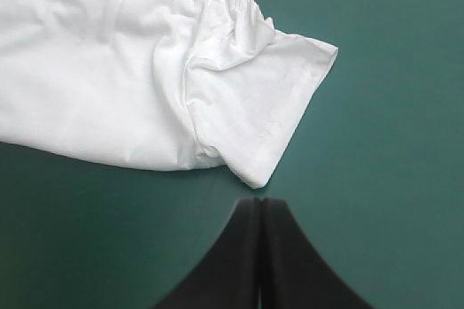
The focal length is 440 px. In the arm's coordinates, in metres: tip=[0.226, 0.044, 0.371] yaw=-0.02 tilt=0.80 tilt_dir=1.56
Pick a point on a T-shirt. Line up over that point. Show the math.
T-shirt: pixel (124, 55)
Spot straight below the gripper: (255, 292)
Gap right in the picture ≈ -0.149 m
Gap up in the picture ≈ 0.236 m
Picture right, in the arm's axes = (cos(yaw), sin(yaw)) = (cos(-0.02), sin(-0.02)) = (1.000, -0.020)
Picture up, in the arm's axes = (-sin(yaw), cos(yaw)) = (0.020, 1.000)
Move = gap right × picture right + gap up × picture up = -0.149 × (1.000, -0.020) + 0.236 × (0.020, 1.000) = (-0.144, 0.239) m
Target = tip + move = (0.226, 0.044) + (-0.144, 0.239) = (0.082, 0.283) m
Length of the move = √((-0.144)² + 0.239²) = 0.279 m
Lined up before the move (within 0.02 m)? 0.279 ≥ 0.02, so no
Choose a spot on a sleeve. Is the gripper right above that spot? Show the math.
Sleeve: pixel (255, 75)
Spot straight below the gripper: (255, 292)
Gap right in the picture ≈ -0.005 m
Gap up in the picture ≈ 0.216 m
Picture right, in the arm's axes = (cos(yaw), sin(yaw)) = (cos(-0.02), sin(-0.02)) = (1.000, -0.020)
Picture up, in the arm's axes = (-sin(yaw), cos(yaw)) = (0.020, 1.000)
Move = gap right × picture right + gap up × picture up = -0.005 × (1.000, -0.020) + 0.216 × (0.020, 1.000) = (-0.001, 0.216) m
Target = tip + move = (0.226, 0.044) + (-0.001, 0.216) = (0.225, 0.260) m
Length of the move = √((-0.001)² + 0.216²) = 0.216 m
Lined up (within 0.02 m)? 0.216 ≥ 0.02, so no
